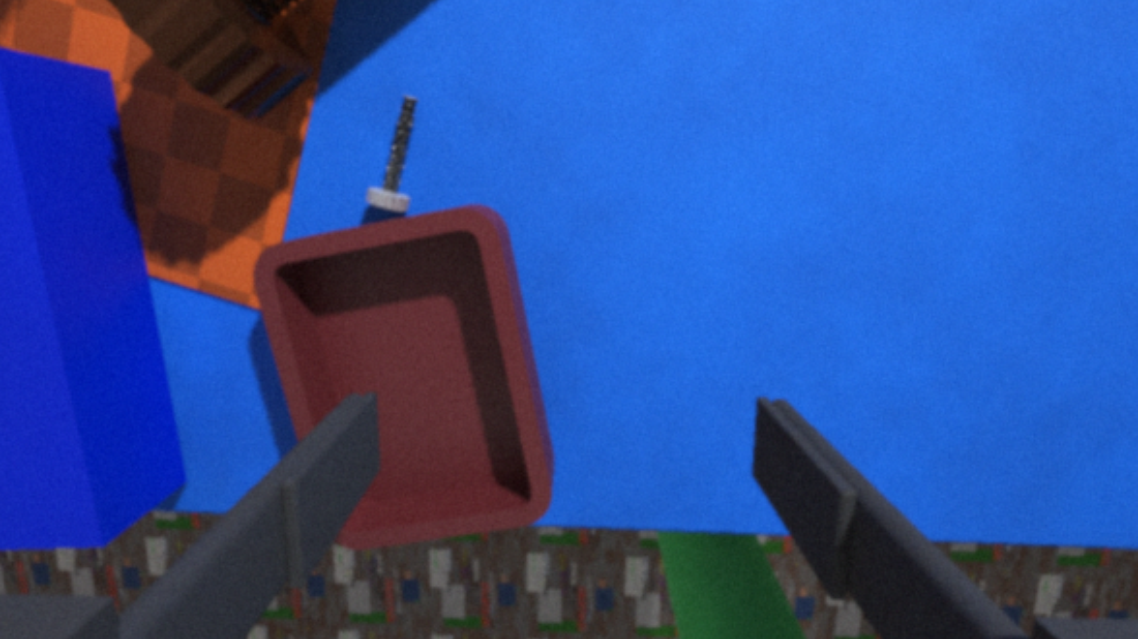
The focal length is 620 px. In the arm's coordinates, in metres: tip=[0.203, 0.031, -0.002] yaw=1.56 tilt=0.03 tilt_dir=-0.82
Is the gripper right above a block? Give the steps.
Block: pixel (37, 310)
Spot straight below the gripper: (569, 351)
Error right in the image ≈ -0.133 m
Error up in the image ≈ 0.020 m
Image right, in the arm's axes = (cos(yaw), sin(yaw)) = (cos(1.56), sin(1.56)) = (0.011, 1.000)
Image up, in the arm's axes = (-sin(yaw), cos(yaw)) = (-1.000, 0.011)
Move = error right · image right + error up · image up = -0.133 · (0.011, 1.000) + 0.020 · (-1.000, 0.011) = (-0.021, -0.133) m
Target = tip + move = (0.203, 0.031) + (-0.021, -0.133) = (0.182, -0.102) m
Length of the move = √((-0.021)² + (-0.133)²) = 0.135 m
Lined up (within 0.02 m)? 0.135 ≥ 0.02, so no
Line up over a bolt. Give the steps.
Bolt: pixel (395, 163)
Spot straight below the gripper: (569, 351)
Error right in the image ≈ -0.049 m
Error up in the image ≈ 0.056 m
Image right, in the arm's axes = (cos(yaw), sin(yaw)) = (cos(1.56), sin(1.56)) = (0.011, 1.000)
Image up, in the arm's axes = (-sin(yaw), cos(yaw)) = (-1.000, 0.011)
Move = error right · image right + error up · image up = -0.049 · (0.011, 1.000) + 0.056 · (-1.000, 0.011) = (-0.057, -0.048) m
Target = tip + move = (0.203, 0.031) + (-0.057, -0.048) = (0.146, -0.017) m
Length of the move = √((-0.057)² + (-0.048)²) = 0.075 m
Lined up before moving (within 0.02 m)? 0.075 ≥ 0.02, so no
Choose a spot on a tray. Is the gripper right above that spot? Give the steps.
Tray: pixel (419, 368)
Spot straight below the gripper: (569, 351)
Error right in the image ≈ -0.046 m
Error up in the image ≈ -0.005 m
Image right, in the arm's axes = (cos(yaw), sin(yaw)) = (cos(1.56), sin(1.56)) = (0.011, 1.000)
Image up, in the arm's axes = (-sin(yaw), cos(yaw)) = (-1.000, 0.011)
Move = error right · image right + error up · image up = -0.046 · (0.011, 1.000) + (-0.005) · (-1.000, 0.011) = (0.004, -0.046) m
Target = tip + move = (0.203, 0.031) + (0.004, -0.046) = (0.207, -0.015) m
Length of the move = √(0.004² + (-0.046)²) = 0.046 m
Lined up (within 0.02 m)? 0.046 ≥ 0.02, so no
